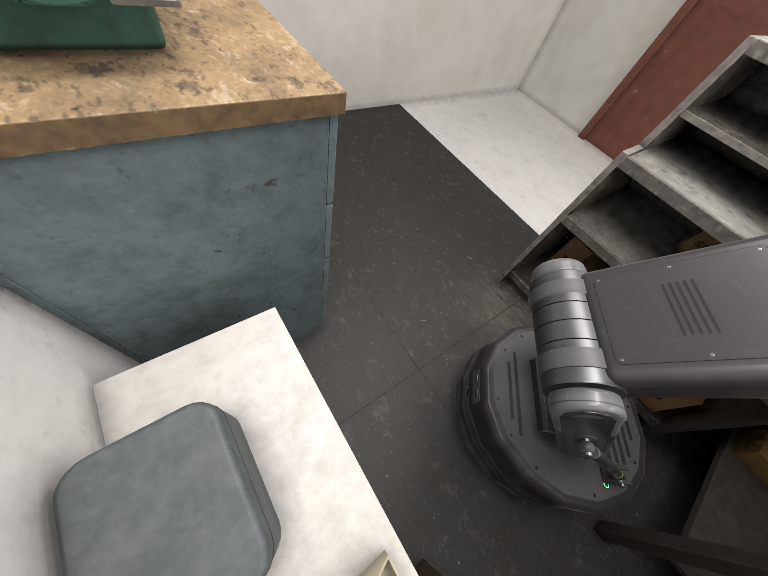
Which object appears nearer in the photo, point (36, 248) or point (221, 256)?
point (36, 248)

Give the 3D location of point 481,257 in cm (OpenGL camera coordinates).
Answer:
(50.2, 15.7, -143.2)

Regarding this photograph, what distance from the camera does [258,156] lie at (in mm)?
391

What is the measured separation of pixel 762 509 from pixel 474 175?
5.850 ft

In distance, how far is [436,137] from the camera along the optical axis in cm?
196.8

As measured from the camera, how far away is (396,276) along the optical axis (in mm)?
1258

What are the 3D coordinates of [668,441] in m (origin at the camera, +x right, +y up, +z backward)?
(1.132, -0.611, -1.106)

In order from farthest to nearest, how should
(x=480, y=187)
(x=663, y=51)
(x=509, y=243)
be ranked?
(x=663, y=51)
(x=480, y=187)
(x=509, y=243)

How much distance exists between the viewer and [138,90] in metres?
0.292

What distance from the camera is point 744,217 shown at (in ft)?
2.459

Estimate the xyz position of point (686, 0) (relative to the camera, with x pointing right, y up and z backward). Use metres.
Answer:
(1.902, 1.807, -1.747)

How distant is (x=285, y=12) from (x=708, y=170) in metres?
1.830

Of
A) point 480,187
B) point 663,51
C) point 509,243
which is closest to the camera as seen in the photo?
point 509,243

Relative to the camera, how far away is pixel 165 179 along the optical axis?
1.138 ft

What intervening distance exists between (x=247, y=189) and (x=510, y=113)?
2777mm

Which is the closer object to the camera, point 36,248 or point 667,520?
point 36,248

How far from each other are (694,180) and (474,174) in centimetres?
114.1

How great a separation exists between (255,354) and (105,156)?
0.326m

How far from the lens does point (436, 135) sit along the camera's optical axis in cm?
198.3

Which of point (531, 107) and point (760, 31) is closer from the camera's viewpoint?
point (760, 31)

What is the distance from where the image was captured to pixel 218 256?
0.492 metres

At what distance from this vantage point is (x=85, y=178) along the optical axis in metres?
0.301

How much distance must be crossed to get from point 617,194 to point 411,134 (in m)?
1.285
